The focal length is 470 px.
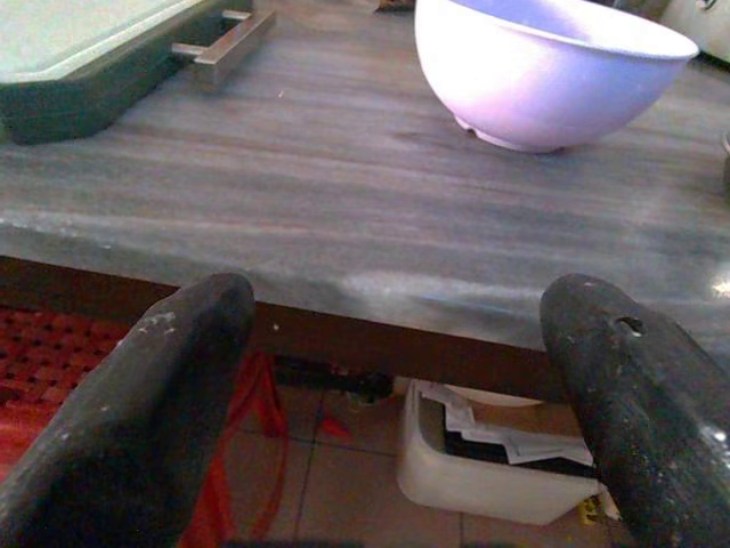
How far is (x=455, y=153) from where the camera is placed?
0.225 metres

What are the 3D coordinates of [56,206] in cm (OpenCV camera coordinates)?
(-10.3, -2.2, 14.9)

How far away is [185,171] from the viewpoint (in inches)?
6.91

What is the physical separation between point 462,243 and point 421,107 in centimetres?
12.8

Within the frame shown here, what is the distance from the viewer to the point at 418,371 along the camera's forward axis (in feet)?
0.572

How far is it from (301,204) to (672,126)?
288 millimetres

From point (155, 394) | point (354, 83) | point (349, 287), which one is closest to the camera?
point (155, 394)

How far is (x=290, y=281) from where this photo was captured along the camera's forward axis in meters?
0.148

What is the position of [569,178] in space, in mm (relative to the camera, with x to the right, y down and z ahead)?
(99, -47, 225)

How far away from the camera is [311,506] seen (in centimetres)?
79.4

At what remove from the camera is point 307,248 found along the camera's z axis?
153 mm

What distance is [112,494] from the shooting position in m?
0.057

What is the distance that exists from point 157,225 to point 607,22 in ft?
0.895

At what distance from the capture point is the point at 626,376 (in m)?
0.071

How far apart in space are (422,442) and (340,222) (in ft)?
1.898

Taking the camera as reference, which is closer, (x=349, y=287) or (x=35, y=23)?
(x=349, y=287)

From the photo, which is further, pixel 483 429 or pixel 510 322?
pixel 483 429

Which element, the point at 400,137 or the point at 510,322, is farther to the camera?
the point at 400,137

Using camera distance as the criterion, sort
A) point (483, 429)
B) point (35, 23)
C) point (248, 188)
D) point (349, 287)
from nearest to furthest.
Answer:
point (349, 287), point (248, 188), point (35, 23), point (483, 429)

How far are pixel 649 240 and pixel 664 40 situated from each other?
123 mm

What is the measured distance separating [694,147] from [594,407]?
290 millimetres

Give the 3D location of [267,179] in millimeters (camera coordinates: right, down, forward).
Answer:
(-40, -37, 181)

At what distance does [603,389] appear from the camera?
0.247 feet
